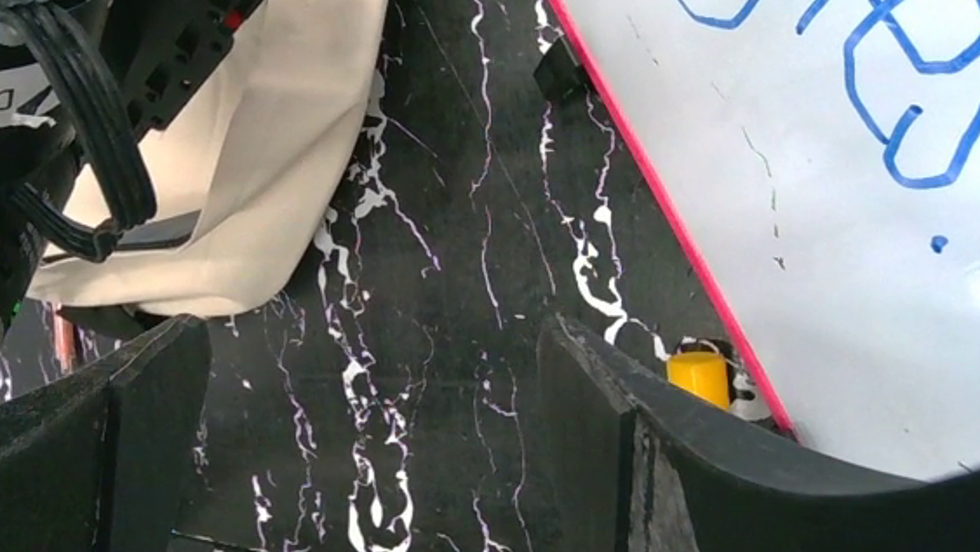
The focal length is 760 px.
For the fingers to line up with the yellow cap at pixel (697,368), the hand should shift 0.115 meters to the right.
Along the gripper's pointing direction, the yellow cap at pixel (697,368) lies ahead of the fingertips by 0.060 meters.
